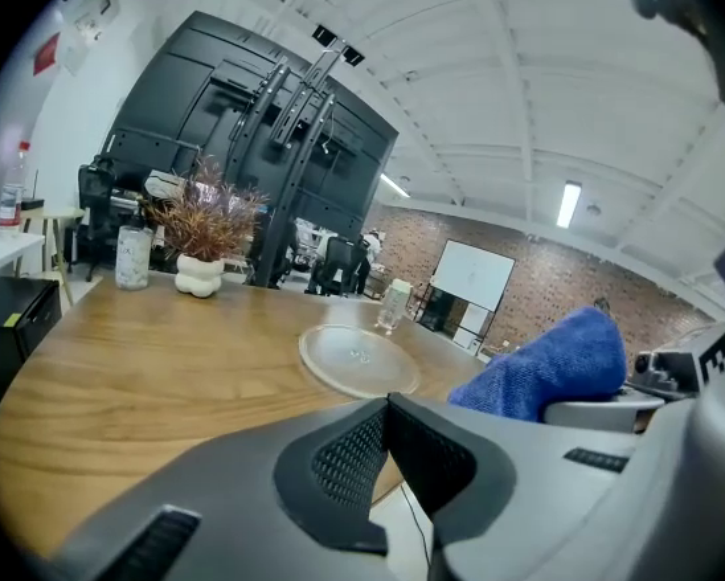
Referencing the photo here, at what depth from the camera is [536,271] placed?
9.558 ft

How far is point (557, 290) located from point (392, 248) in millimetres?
3669

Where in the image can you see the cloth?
(548,365)

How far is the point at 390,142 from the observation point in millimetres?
990

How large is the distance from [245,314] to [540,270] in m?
4.333

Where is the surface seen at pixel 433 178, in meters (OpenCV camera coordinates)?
(1.354, -2.258, 3.534)

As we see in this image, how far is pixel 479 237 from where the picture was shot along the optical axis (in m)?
3.663

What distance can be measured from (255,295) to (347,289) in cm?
217.0

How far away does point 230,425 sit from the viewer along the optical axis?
0.164 metres

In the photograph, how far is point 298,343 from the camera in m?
0.369

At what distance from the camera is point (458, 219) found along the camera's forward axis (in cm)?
398.4

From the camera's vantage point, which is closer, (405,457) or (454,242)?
(405,457)

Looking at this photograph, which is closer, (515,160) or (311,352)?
(311,352)

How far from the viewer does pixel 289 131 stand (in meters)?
0.626

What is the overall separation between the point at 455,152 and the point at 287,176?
122.30 inches

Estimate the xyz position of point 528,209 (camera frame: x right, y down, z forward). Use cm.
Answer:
(294.5, -152.3, 277.7)

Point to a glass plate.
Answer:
[357,359]

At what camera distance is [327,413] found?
84 millimetres
